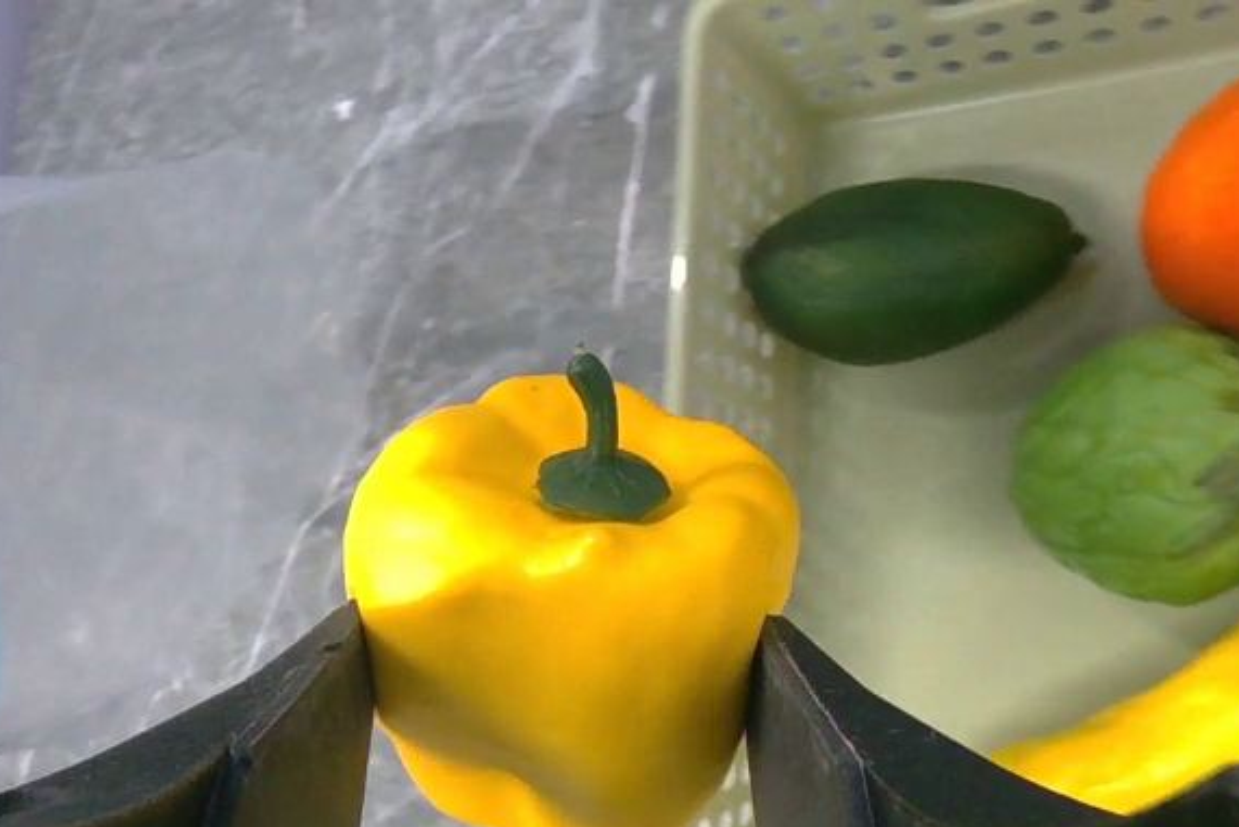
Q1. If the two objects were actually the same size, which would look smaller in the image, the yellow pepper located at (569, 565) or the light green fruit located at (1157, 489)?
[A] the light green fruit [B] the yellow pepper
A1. [A] the light green fruit

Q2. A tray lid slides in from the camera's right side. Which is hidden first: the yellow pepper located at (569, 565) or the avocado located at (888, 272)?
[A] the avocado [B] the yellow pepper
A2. [A] the avocado

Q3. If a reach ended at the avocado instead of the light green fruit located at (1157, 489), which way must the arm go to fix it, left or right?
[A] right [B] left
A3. [A] right

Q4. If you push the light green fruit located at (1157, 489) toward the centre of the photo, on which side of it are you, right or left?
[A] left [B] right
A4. [B] right

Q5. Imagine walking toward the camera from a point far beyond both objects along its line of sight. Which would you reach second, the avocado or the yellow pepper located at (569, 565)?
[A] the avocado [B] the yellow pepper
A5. [B] the yellow pepper

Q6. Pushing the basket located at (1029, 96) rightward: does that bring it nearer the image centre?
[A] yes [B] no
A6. [B] no

